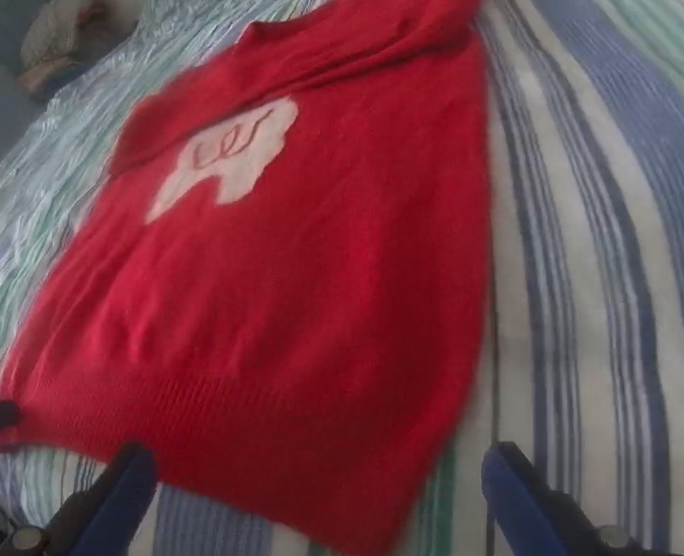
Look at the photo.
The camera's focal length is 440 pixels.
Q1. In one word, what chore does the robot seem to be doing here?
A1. Folding

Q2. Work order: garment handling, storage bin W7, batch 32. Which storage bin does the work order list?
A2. Bin W7

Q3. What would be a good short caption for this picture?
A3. Red sweater on a striped bedspread

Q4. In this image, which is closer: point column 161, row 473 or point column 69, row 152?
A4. point column 161, row 473

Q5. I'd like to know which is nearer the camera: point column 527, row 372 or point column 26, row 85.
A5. point column 527, row 372

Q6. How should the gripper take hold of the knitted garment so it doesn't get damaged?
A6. Gently, without snagging or stretching the knit

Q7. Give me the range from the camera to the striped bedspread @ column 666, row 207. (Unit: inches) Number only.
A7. 5.5

